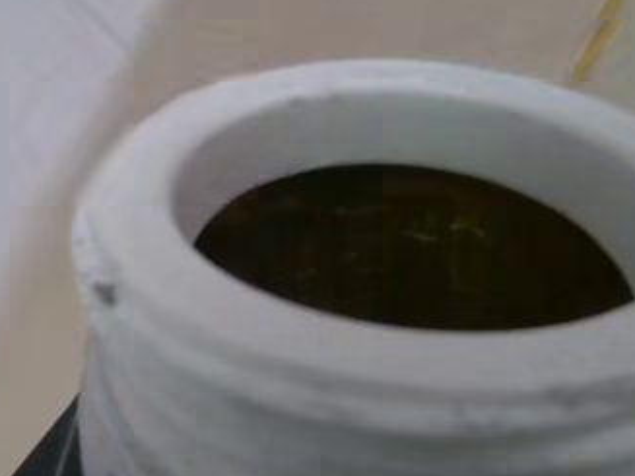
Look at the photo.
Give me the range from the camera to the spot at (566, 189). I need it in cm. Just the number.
6.7
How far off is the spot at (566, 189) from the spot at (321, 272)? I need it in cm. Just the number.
2.3
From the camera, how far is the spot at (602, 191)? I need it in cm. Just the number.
6.5
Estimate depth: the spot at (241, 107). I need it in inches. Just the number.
2.5
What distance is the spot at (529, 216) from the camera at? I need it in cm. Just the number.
7.0
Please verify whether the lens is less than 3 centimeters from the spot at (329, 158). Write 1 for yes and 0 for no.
0
